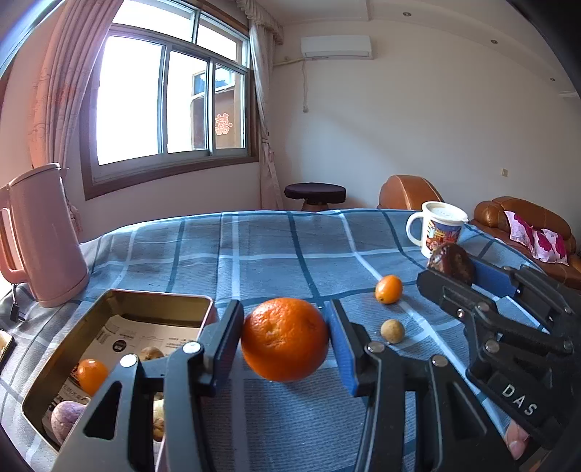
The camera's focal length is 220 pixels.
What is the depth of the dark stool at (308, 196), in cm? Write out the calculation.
Physical size ≈ 58.3 cm
Opposite edges: (284, 195), (345, 199)
Size in the image = sqrt((345 - 284)^2 + (199 - 195)^2) = 61 px
Distance = focal length * physical size / size in the image = 220 * 58.3 / 61 = 210.3 cm
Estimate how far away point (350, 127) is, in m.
2.090
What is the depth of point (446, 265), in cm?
10.5
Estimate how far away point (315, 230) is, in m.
0.406
